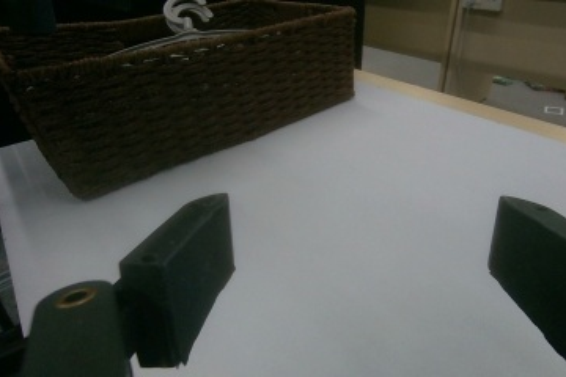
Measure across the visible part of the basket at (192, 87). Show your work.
True size ≈ 37.9 cm
Edges: (19, 115), (353, 77)
Size in the image = √((353 - 19)² + (115 - 77)²) = 336 px
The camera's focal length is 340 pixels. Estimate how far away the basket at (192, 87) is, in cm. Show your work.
Distance = focal length · true size / size in the image = 340 · 37.9 / 336 = 38.4 cm
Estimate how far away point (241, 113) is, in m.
0.40
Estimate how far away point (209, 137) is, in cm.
38.8
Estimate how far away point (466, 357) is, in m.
0.20
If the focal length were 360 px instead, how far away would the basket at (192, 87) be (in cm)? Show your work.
Distance = focal length · true size / size in the image = 360 · 37.9 / 336 = 40.6 cm
